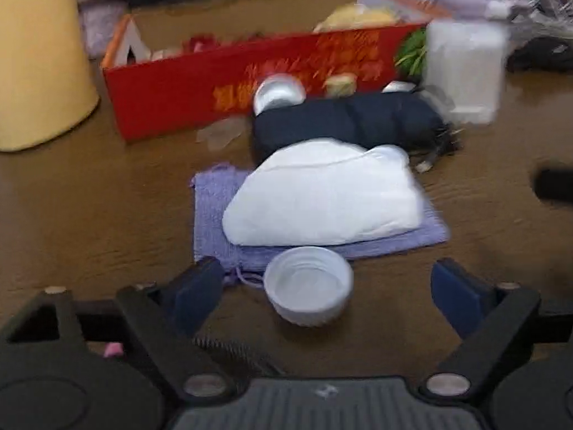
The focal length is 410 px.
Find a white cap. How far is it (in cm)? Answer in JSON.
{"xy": [308, 283], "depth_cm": 19.1}
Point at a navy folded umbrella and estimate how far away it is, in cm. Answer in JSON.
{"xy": [344, 121], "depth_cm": 29.0}
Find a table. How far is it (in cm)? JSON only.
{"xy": [50, 210], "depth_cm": 25.7}
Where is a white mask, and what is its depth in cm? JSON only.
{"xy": [328, 199], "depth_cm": 23.5}
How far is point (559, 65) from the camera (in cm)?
44.6
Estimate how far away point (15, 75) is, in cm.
29.2
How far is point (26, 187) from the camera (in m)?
0.279
